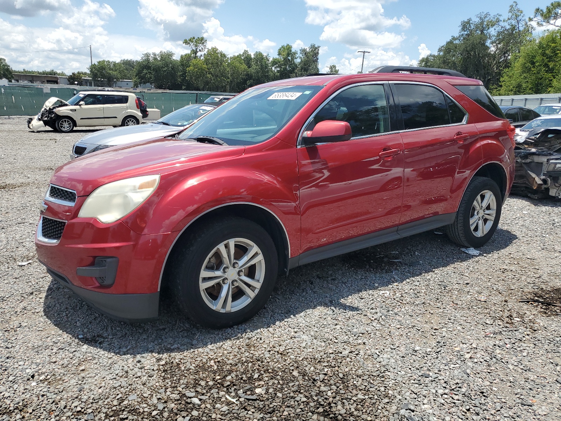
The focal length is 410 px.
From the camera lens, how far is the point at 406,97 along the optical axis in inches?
161

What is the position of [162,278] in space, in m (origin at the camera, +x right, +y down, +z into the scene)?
(-0.82, 0.47, 2.87)

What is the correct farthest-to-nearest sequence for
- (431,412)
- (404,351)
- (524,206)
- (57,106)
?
(57,106) > (524,206) > (404,351) > (431,412)

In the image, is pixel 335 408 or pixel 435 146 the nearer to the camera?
pixel 335 408

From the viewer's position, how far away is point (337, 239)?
360cm

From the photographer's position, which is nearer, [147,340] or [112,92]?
[147,340]

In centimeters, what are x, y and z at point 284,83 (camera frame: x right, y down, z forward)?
(4, -124, 404)

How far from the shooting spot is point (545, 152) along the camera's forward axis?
716 cm

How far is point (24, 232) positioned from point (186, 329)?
3338 mm

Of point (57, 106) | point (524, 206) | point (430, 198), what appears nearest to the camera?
point (430, 198)

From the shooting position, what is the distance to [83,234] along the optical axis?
2674mm

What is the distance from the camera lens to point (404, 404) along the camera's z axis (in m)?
2.36

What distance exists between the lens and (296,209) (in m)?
3.24

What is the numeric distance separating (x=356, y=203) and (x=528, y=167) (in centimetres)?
540

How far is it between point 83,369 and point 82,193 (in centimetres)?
114

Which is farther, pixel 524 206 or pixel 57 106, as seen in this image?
pixel 57 106

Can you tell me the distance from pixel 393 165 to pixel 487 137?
157 centimetres

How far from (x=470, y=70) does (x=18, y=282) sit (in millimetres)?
76805

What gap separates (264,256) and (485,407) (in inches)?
66.5

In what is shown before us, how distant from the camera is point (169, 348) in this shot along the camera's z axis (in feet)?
9.43

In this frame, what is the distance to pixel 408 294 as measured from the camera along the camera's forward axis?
375 centimetres

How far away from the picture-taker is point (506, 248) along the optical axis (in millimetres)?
5016

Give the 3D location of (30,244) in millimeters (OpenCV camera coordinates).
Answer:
(-2909, 393, 4801)
